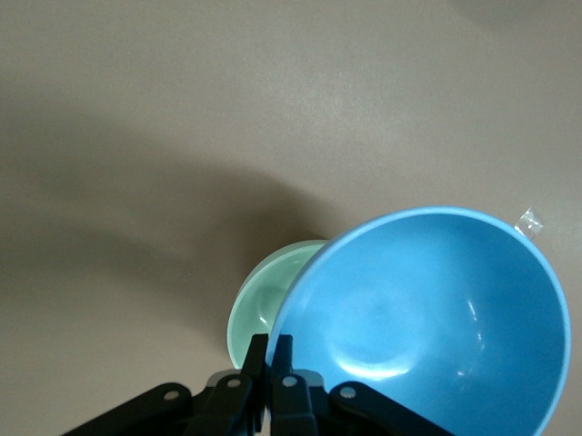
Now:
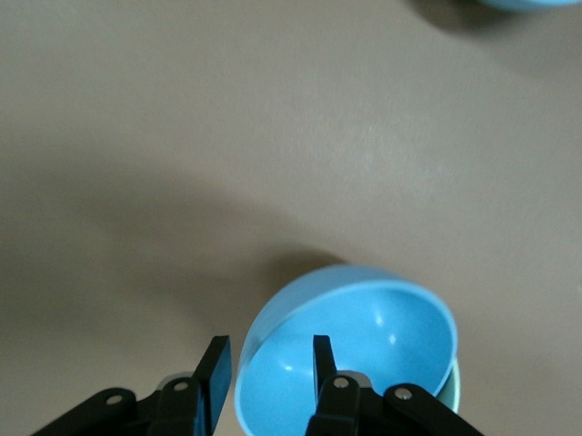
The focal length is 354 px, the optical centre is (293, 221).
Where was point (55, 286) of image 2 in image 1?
[23, 232]
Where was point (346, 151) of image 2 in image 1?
[316, 96]
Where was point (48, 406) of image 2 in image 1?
[25, 350]
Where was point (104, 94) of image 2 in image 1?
[62, 24]
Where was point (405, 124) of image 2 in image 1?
[373, 71]
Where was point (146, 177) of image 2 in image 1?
[115, 118]
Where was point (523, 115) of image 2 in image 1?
[479, 67]
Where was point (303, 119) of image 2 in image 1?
[275, 62]
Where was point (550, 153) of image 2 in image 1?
[500, 104]
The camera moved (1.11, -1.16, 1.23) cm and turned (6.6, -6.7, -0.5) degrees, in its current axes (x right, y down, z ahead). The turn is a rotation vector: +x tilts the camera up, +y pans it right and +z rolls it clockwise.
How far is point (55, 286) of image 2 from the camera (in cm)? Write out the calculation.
In image 1: (23, 232)
Lens distortion: small
With the camera's turn undone = (23, 232) rotated by (-6.6, 6.7, 0.5) degrees = (81, 269)
Parallax in x = 81 − 55 = 26 px
Pixels from centre = 81 − 293 = -212 px
Depth = (focal length × move right − pixels from centre × move ahead) / parallax = (354 × 1.11 − (-212) × 1.23) / 26 = (392.94 − (-260.76)) / 26 = 653.7 / 26 = 25.1 cm
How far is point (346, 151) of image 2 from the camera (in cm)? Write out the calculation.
In image 1: (316, 96)
Lens distortion: small
With the camera's turn undone = (316, 96) rotated by (-6.6, 6.7, 0.5) degrees = (358, 139)
Parallax in x = 358 − 346 = 12 px
Pixels from centre = 358 − 293 = 65 px
Depth = (focal length × move right − pixels from centre × move ahead) / parallax = (354 × 1.11 − 65 × 1.23) / 12 = (392.94 − 79.95) / 12 = 312.99 / 12 = 26.1 cm
